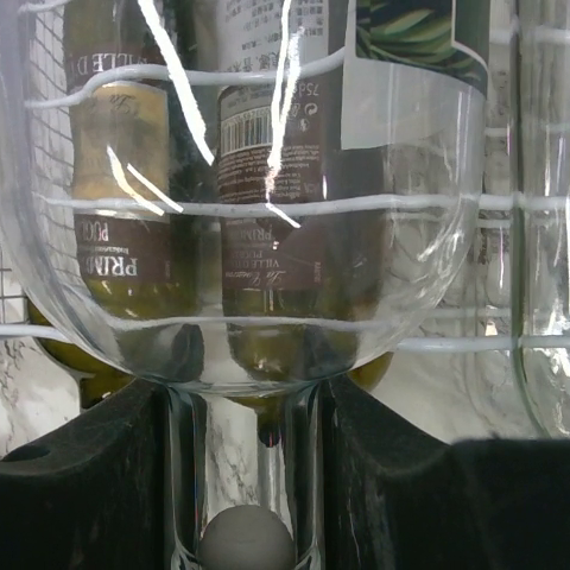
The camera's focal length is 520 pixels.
**How much lateral travel brings the tool tip in line with the wine bottle near 303,261? Use inches.**
0.5 inches right

**What's the z-distance of the wine bottle near 303,261 from the camera? Use inches.**
about 4.4 inches

